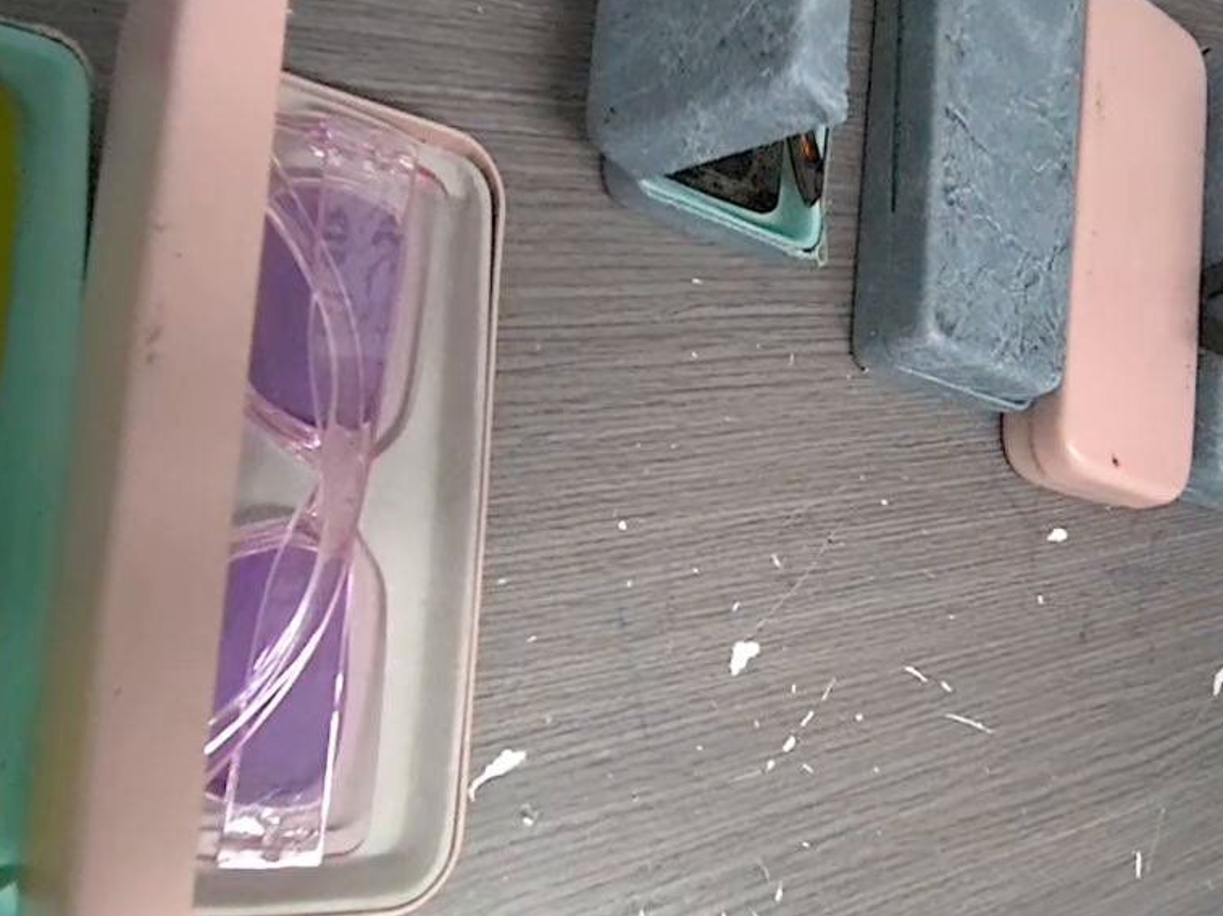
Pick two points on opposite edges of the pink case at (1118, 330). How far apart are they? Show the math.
Real span ≈ 16.7 cm
Edges: (1085, 498), (1180, 27)
Span in pixels = √((1180 − 1085)² + (498 − 27)²) = 480 px
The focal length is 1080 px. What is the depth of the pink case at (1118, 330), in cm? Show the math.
Distance = focal length × real span ÷ span in pixels = 1080 × 16.7 ÷ 480 = 37.6 cm
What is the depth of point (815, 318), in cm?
32.6
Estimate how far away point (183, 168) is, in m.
0.15
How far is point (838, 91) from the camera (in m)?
0.23
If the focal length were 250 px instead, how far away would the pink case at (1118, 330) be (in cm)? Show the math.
Distance = focal length × real span ÷ span in pixels = 250 × 16.7 ÷ 480 = 8.7 cm
